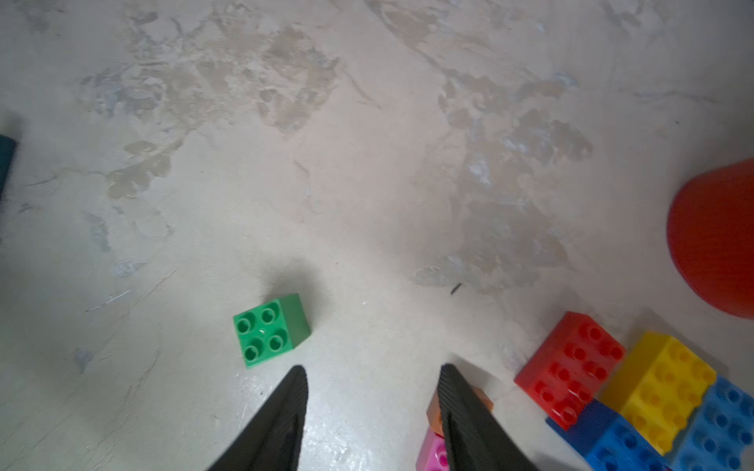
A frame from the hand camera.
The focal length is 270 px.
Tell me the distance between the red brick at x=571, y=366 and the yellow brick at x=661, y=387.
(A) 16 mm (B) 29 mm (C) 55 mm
(C)
